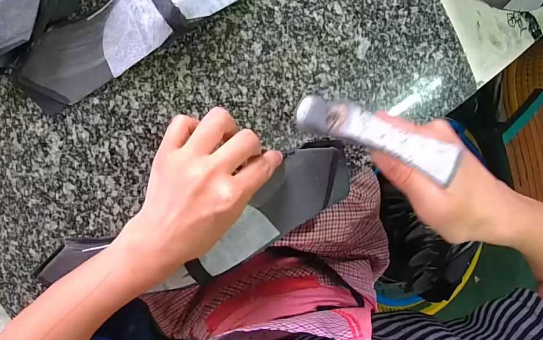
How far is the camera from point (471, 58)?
369 millimetres

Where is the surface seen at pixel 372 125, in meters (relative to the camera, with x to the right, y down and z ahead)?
(0.059, -0.024, 0.201)

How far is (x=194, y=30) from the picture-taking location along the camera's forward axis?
29.6 cm

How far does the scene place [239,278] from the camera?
48.1cm

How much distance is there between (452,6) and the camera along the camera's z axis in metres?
0.35

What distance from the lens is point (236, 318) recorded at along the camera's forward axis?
44.3 centimetres

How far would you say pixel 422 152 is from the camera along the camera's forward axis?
0.591 ft

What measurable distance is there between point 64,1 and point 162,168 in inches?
7.52

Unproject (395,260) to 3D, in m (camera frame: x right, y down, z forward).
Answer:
(0.325, 0.229, 0.850)

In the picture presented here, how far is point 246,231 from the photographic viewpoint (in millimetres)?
321

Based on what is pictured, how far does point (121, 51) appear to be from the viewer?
27.6 cm

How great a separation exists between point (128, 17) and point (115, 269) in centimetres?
21.3

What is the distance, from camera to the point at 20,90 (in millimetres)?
274

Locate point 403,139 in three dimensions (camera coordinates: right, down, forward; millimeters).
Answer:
(75, -15, 189)
